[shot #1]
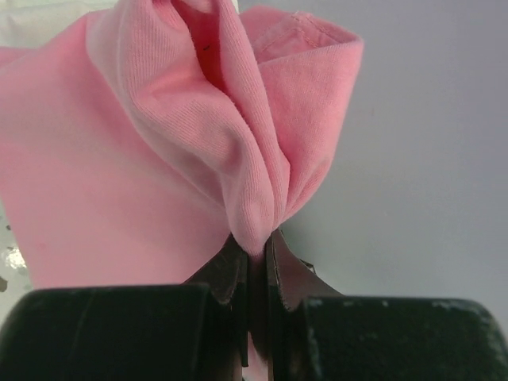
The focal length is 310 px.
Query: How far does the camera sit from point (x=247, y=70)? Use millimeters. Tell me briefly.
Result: The camera is 105 mm from point (x=247, y=70).
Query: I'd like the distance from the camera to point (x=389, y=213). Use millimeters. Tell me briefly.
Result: The camera is 345 mm from point (x=389, y=213).
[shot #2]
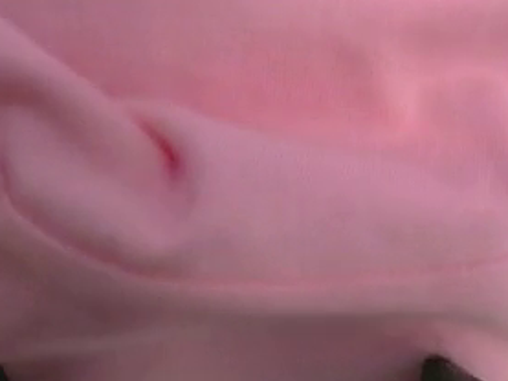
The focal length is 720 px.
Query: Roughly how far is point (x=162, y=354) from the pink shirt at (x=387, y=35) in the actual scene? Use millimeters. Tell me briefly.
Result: It comes to 76 mm.
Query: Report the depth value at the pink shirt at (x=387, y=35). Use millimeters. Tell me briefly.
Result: About 139 mm from the camera.
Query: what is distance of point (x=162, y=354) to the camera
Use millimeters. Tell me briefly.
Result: The camera is 141 mm from point (x=162, y=354).
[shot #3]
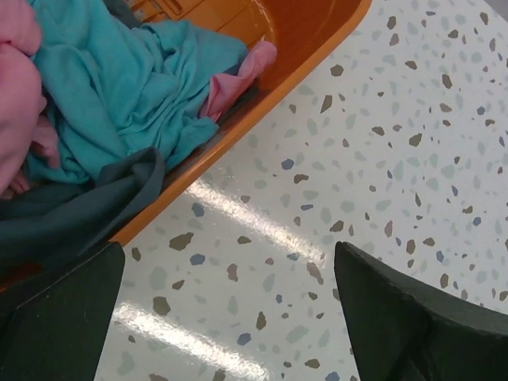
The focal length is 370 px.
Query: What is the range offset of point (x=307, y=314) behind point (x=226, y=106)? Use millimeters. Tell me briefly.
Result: My estimate is 108 mm.
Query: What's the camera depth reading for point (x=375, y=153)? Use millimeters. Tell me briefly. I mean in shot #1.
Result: It's roughly 316 mm from the lens.
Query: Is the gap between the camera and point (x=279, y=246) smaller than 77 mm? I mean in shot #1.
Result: No
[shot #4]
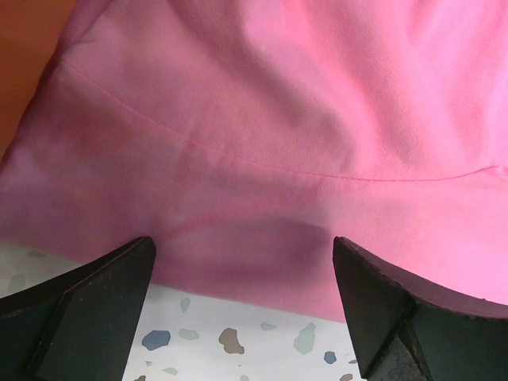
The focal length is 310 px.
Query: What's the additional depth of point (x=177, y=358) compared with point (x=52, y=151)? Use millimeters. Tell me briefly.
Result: My estimate is 38 mm.
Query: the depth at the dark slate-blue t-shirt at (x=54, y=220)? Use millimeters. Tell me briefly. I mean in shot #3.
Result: Its depth is about 189 mm.
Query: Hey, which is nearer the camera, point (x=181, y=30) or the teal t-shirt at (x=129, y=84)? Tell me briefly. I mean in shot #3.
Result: I'd say the teal t-shirt at (x=129, y=84).
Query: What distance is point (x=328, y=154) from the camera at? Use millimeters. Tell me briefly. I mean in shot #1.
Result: That's 131 mm.
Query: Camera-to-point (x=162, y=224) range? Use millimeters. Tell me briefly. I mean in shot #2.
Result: 134 mm from the camera.
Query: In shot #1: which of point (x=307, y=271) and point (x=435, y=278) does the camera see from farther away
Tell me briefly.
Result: Point (x=435, y=278) sits farther back.
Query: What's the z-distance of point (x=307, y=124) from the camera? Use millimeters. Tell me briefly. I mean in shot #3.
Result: 427 mm.
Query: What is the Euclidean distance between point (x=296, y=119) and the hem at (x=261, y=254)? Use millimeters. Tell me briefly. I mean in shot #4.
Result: About 70 mm apart.
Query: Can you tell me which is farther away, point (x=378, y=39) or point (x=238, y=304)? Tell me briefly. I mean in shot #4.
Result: It would be point (x=238, y=304).
